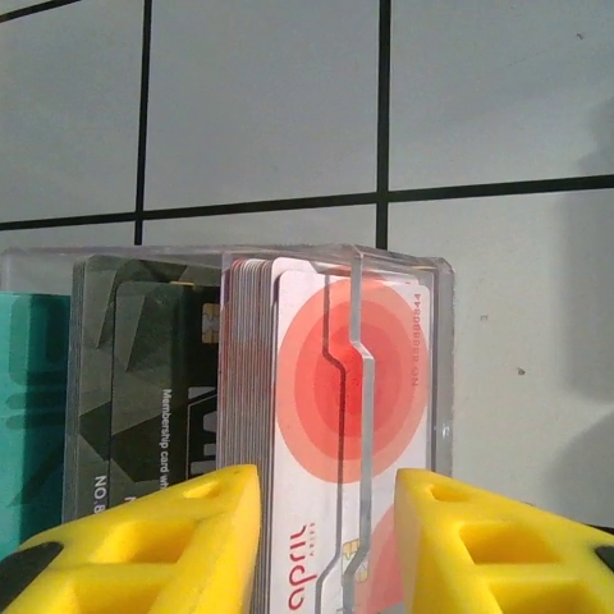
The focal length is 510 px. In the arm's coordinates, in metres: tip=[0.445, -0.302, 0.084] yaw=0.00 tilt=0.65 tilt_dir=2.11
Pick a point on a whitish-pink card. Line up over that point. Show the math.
Whitish-pink card: at (296, 384)
Spot straight below the gripper: (372, 461)
Offset right in the picture ≈ -0.014 m
Offset up in the picture ≈ 0.019 m
Picture right, in the arm's axes = (cos(yaw), sin(yaw)) = (cos(0.00), sin(0.00)) = (1.000, 0.000)
Picture up, in the arm's axes = (-sin(yaw), cos(yaw)) = (0.000, 1.000)
Move = offset right * picture right + offset up * picture up = -0.014 * (1.000, 0.000) + 0.019 * (0.000, 1.000) = (-0.014, 0.019) m
Goal = tip + move = (0.445, -0.302) + (-0.014, 0.019) = (0.431, -0.283) m
Length of the move = sqrt((-0.014)^2 + 0.019^2) = 0.024 m
Already lined up (within 0.02 m)? 0.024 >= 0.02, so no
